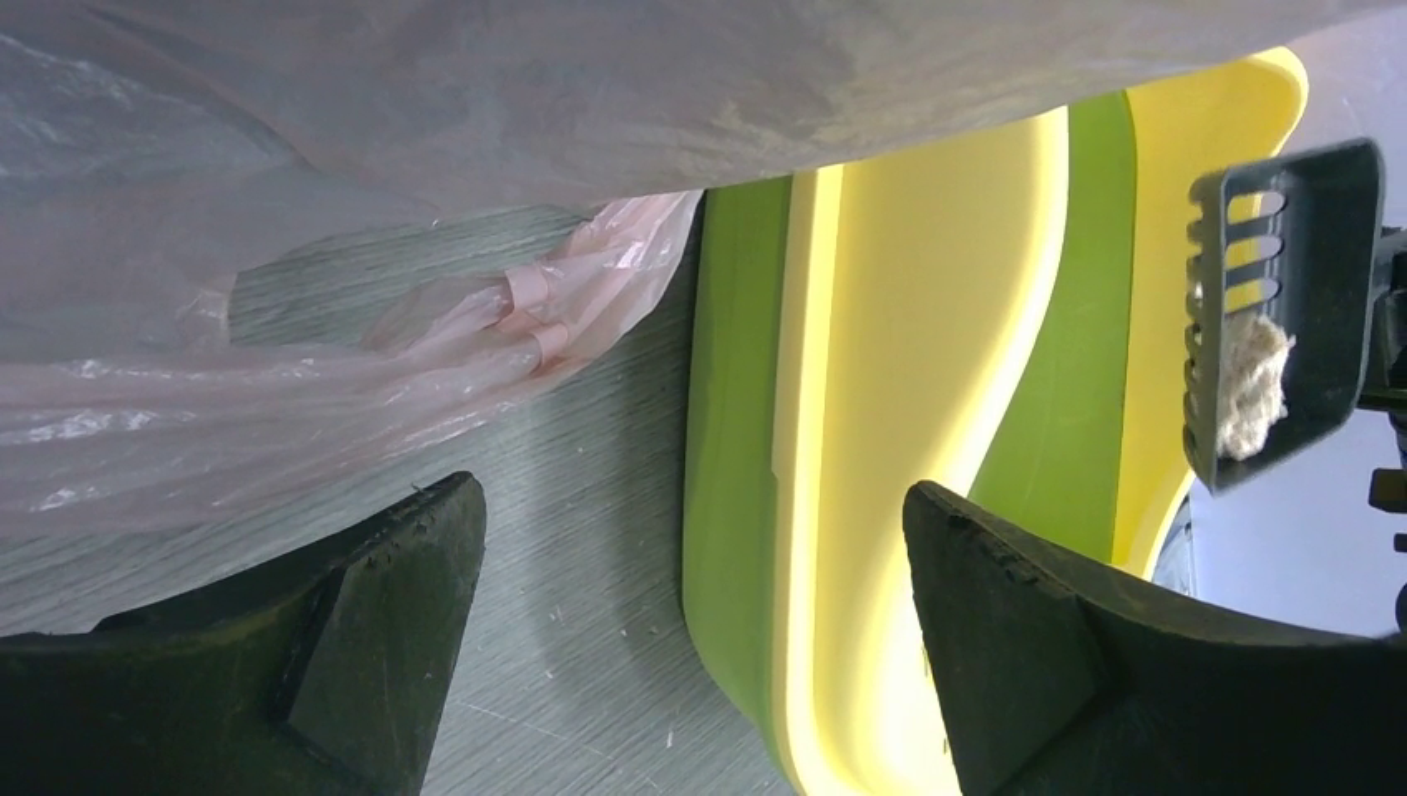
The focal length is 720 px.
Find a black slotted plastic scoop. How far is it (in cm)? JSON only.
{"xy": [1311, 236], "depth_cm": 24.6}
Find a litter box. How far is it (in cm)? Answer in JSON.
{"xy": [939, 322], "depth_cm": 21.0}
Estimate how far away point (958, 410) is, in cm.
20.6
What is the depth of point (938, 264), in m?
0.211
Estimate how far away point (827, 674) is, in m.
0.226
